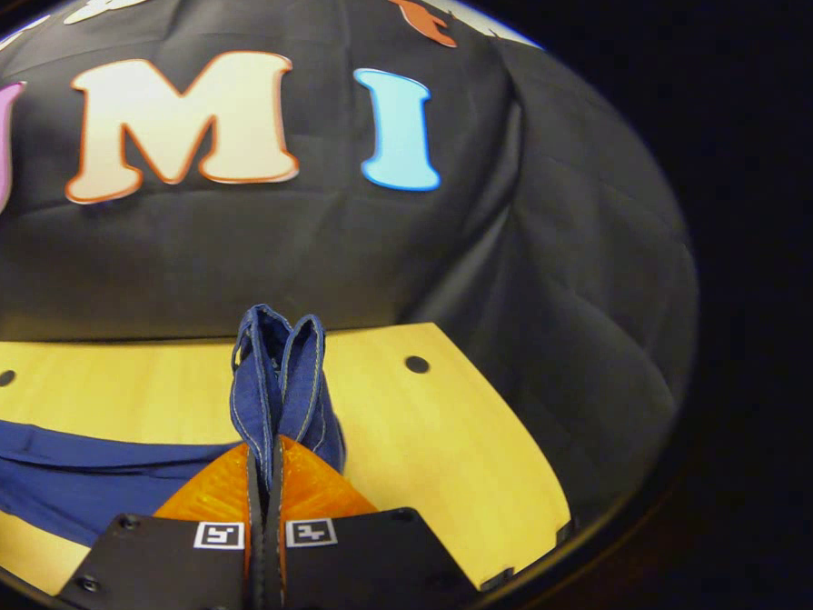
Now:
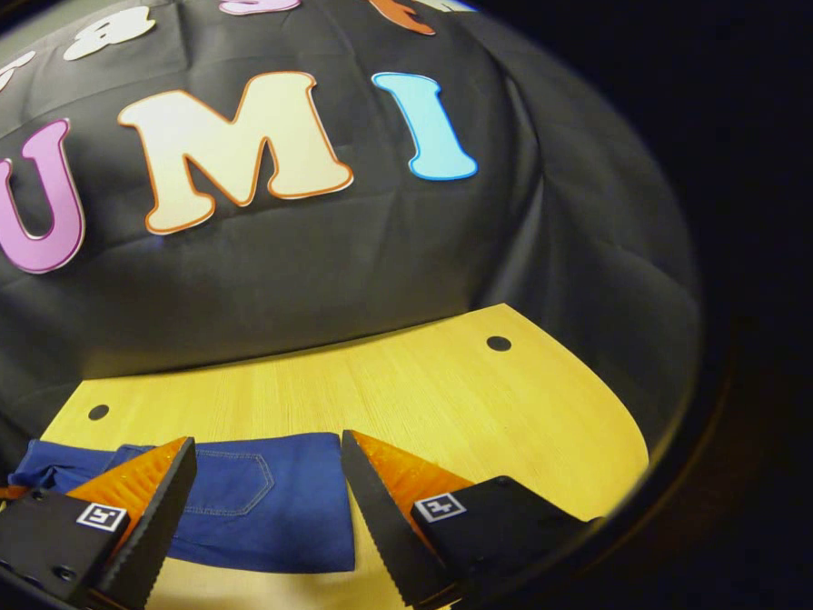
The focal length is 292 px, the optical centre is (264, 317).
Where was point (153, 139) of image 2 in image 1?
[96, 105]
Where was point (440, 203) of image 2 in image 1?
[386, 211]
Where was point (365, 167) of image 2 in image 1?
[314, 162]
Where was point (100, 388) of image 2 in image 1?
[11, 352]
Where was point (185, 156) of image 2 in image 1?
[123, 126]
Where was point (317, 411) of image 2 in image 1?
[214, 406]
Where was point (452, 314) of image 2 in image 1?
[375, 325]
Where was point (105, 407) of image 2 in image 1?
[13, 374]
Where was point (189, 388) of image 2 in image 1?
[92, 365]
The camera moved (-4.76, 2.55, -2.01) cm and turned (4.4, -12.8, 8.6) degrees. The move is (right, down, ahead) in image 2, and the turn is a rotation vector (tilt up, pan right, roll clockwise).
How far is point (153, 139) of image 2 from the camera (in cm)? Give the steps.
In image 1: (96, 105)
Lens distortion: too large to triangulate
Estimated depth ≈ 38.9 cm
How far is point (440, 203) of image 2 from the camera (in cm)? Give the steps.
In image 1: (386, 211)
Lens distortion: too large to triangulate
Estimated depth ≈ 46.5 cm
